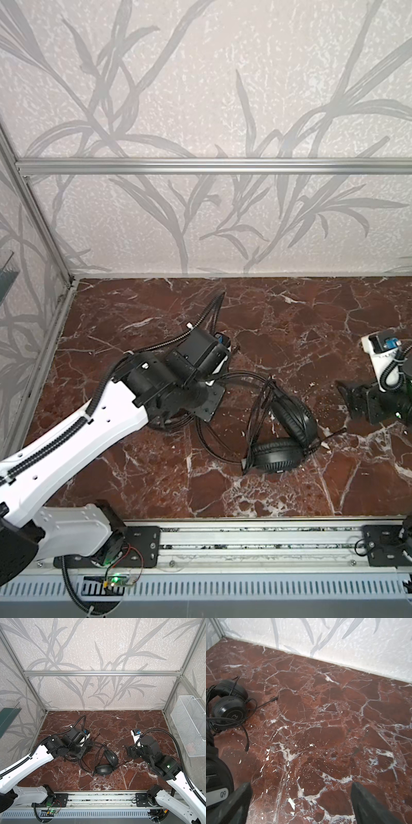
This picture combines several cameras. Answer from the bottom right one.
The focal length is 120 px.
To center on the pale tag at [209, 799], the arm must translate left.
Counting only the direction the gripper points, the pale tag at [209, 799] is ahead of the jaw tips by 1.5 centimetres.
